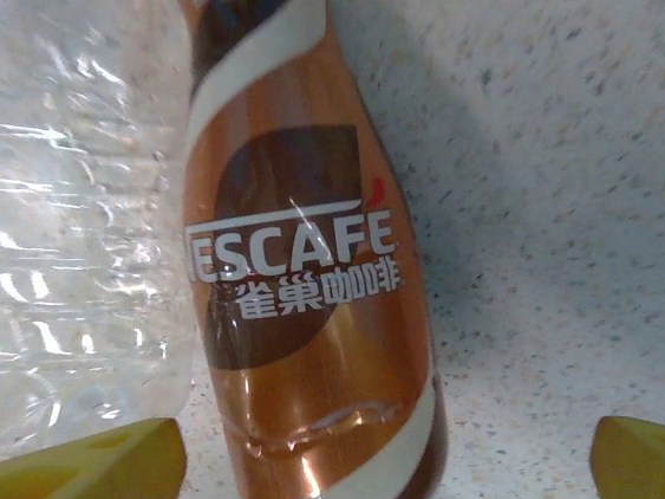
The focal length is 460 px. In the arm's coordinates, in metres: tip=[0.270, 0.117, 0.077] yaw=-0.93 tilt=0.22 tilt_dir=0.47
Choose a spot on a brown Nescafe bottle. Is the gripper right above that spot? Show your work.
Brown Nescafe bottle: pixel (307, 336)
Spot straight below the gripper: (385, 429)
Error right in the image ≈ -0.015 m
Error up in the image ≈ 0.020 m
Image right, in the arm's axes = (cos(yaw), sin(yaw)) = (cos(-0.93), sin(-0.93)) = (0.598, -0.802)
Image up, in the arm's axes = (-sin(yaw), cos(yaw)) = (0.802, 0.598)
Move = error right · image right + error up · image up = -0.015 · (0.598, -0.802) + 0.020 · (0.802, 0.598) = (0.007, 0.024) m
Goal = tip + move = (0.270, 0.117) + (0.007, 0.024) = (0.277, 0.141) m
Distance to move = √(0.007² + 0.024²) = 0.025 m
Lined up (within 0.02 m)? 0.025 ≥ 0.02, so no
